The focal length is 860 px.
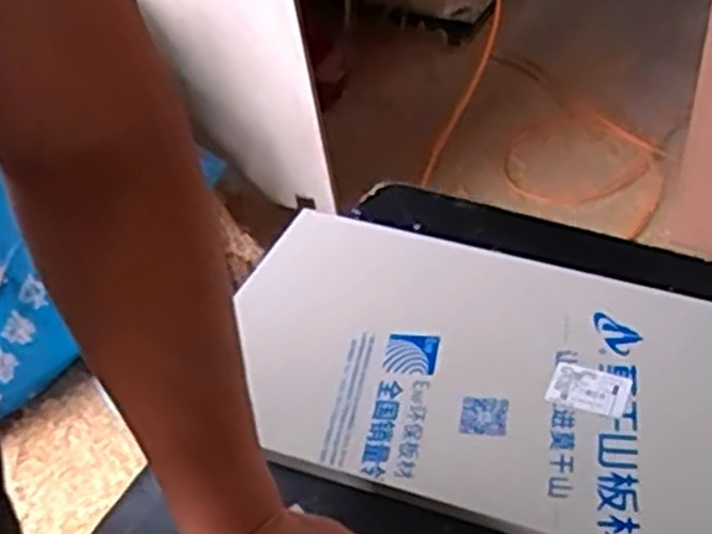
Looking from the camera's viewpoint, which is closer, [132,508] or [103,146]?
[103,146]

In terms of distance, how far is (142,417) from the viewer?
0.49m

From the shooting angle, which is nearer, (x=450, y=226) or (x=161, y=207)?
(x=161, y=207)

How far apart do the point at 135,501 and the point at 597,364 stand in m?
0.35

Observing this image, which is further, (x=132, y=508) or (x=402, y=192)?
(x=402, y=192)

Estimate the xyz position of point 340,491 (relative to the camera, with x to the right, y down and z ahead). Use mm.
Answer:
(-10, 159, 613)

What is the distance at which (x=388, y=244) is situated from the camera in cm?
78.9

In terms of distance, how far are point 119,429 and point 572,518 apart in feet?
3.80

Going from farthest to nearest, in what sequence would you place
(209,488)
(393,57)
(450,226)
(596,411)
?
(393,57)
(450,226)
(596,411)
(209,488)

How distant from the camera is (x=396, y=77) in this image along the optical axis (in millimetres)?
2306

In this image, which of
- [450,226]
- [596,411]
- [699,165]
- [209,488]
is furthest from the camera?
[699,165]

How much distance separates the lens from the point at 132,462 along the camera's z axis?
153.4 centimetres

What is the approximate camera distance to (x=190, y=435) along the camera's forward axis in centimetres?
48.5

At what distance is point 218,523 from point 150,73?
0.793 feet

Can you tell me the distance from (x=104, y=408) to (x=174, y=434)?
118.1cm

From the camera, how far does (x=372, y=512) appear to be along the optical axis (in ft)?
1.97

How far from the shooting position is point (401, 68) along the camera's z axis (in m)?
2.32

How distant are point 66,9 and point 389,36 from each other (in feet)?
6.69

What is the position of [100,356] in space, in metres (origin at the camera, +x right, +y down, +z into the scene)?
(-0.129, 0.048, 0.477)

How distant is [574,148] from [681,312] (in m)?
1.47

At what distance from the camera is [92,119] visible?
42.3cm

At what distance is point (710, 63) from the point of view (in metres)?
1.42

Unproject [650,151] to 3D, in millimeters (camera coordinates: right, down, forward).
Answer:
(678, -271, 1932)
